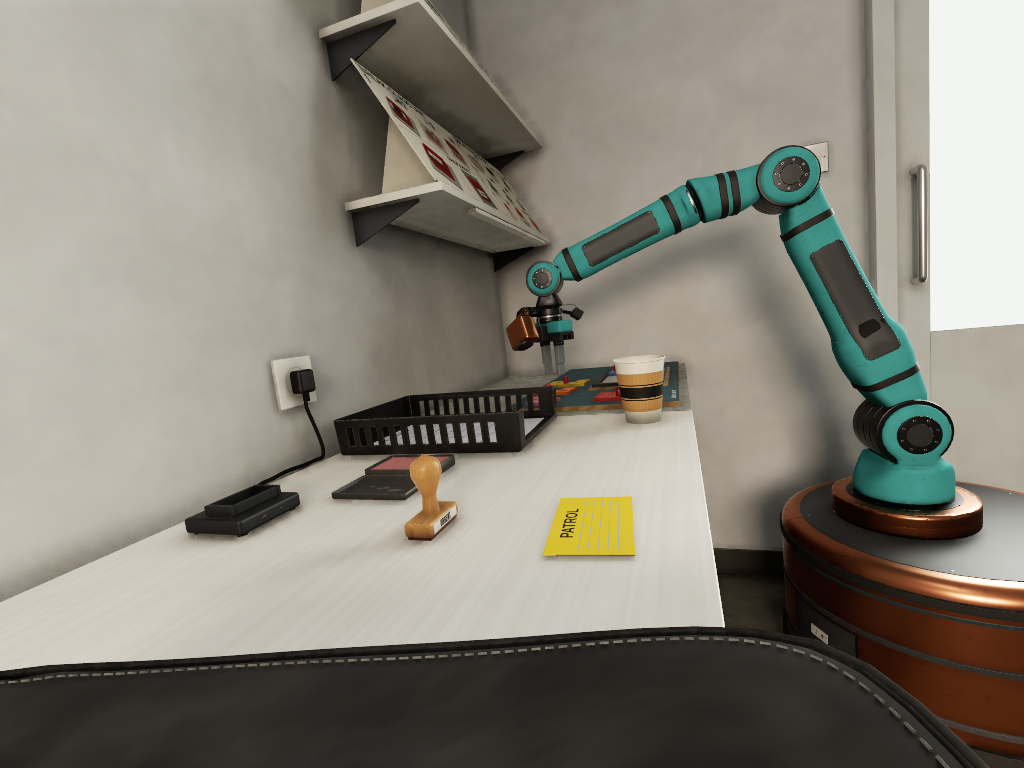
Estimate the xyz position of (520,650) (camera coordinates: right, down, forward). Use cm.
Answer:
(0.3, 9.8, 17.7)

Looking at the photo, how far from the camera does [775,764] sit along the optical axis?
12.1 cm

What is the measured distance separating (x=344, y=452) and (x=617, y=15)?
5.314 ft

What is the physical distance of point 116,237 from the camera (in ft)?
1.90

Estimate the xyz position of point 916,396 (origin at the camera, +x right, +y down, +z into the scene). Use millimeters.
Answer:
(835, 26, 991)

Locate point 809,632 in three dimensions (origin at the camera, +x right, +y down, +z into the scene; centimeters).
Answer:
(65.2, 54.4, 105.1)

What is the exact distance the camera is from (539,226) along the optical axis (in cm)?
173.5

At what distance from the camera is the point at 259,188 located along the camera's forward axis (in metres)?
0.79

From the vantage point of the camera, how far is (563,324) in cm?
113.6

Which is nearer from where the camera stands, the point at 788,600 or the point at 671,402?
the point at 671,402

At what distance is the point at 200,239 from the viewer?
681 mm

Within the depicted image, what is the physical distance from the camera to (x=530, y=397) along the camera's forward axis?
981mm

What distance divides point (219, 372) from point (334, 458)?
234mm

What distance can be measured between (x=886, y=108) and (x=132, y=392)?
183.4cm

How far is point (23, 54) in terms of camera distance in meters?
0.51

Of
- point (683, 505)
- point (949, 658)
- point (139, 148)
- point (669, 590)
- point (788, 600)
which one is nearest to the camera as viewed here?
point (669, 590)

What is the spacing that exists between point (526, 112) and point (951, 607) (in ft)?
5.71

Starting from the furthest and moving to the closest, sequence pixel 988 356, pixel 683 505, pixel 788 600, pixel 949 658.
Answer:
1. pixel 988 356
2. pixel 788 600
3. pixel 949 658
4. pixel 683 505

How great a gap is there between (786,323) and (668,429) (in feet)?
3.32

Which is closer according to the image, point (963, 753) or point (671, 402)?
point (963, 753)

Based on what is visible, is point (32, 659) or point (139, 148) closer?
point (32, 659)

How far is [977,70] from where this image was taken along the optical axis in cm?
128.0

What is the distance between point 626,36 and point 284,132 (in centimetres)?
124.8
